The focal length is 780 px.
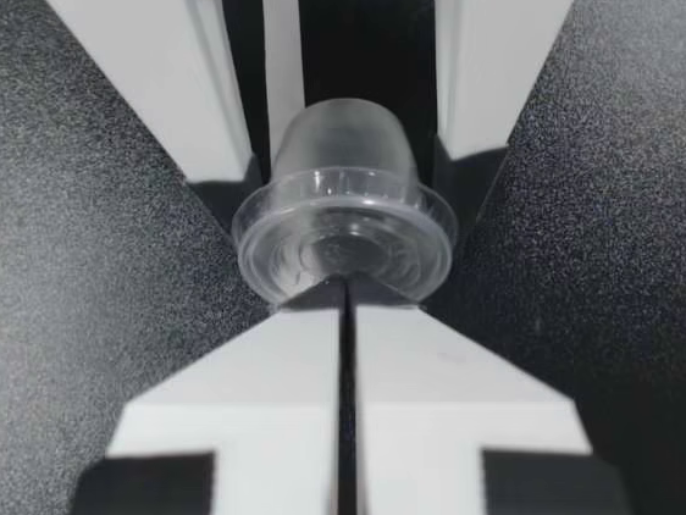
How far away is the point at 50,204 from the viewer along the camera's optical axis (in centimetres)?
18.4

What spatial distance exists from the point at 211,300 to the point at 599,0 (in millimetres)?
117

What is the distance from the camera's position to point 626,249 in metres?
0.176

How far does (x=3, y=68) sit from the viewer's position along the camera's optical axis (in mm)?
192

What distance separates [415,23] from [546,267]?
0.066 meters

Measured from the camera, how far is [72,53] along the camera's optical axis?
0.193m

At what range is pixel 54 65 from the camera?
0.192m

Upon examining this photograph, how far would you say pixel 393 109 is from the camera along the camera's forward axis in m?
0.184

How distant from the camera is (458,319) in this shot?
0.569 feet

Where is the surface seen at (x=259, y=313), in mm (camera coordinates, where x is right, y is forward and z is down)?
(-19, 175, 13)

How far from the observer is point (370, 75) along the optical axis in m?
0.186

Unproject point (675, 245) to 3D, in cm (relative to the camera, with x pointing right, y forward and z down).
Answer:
(7.5, 17.6, -0.3)

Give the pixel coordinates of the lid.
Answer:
(346, 234)

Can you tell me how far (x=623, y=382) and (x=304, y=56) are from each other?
0.104m
